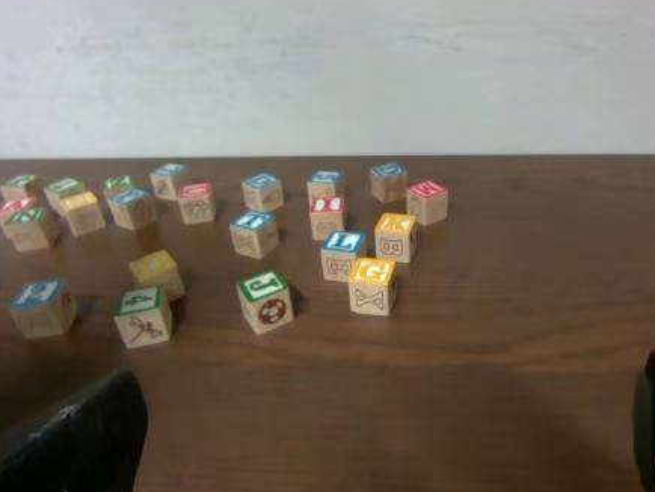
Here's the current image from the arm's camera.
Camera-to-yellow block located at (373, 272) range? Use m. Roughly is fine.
About 0.36 meters
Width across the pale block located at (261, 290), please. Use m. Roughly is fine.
About 0.04 meters
